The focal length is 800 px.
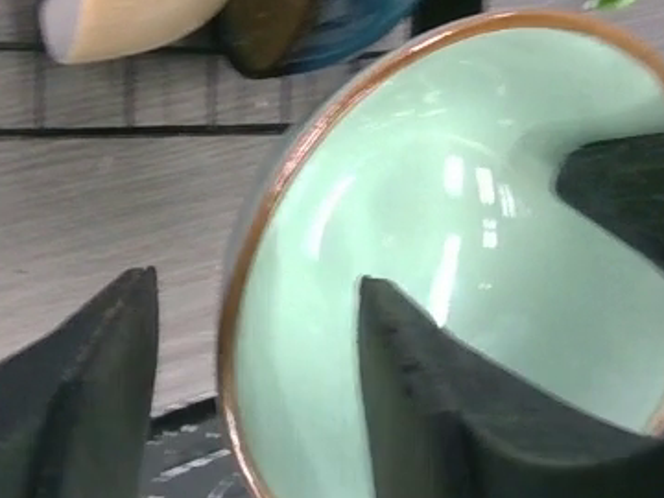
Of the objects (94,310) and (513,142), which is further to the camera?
(513,142)

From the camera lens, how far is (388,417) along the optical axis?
12.6 centimetres

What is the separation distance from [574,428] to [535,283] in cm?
12.2

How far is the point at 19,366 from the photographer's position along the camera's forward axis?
0.097 meters

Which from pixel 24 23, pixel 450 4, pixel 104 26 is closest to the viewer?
pixel 104 26

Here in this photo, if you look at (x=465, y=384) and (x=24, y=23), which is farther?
(x=24, y=23)

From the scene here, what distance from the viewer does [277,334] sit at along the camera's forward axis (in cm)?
16.7

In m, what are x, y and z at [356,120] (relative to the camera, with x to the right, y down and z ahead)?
(0.005, -0.026, 0.164)

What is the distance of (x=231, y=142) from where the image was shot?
35.9cm

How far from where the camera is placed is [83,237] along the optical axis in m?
0.331

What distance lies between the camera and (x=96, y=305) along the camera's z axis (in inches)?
4.86

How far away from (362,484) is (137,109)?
0.213 metres

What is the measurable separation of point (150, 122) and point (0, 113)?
6.2 cm

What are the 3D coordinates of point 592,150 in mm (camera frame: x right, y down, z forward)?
(58, -22, 183)

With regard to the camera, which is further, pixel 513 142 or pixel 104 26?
pixel 104 26

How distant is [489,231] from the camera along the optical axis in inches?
7.74

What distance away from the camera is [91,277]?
33.5 centimetres

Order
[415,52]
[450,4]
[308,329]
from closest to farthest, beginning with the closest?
[415,52], [308,329], [450,4]

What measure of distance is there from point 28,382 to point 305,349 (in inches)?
3.55

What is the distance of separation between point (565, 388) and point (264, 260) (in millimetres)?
85

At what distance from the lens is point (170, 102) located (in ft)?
1.120

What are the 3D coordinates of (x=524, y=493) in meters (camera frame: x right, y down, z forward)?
(0.014, 0.018, 0.063)

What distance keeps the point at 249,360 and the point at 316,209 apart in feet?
0.126
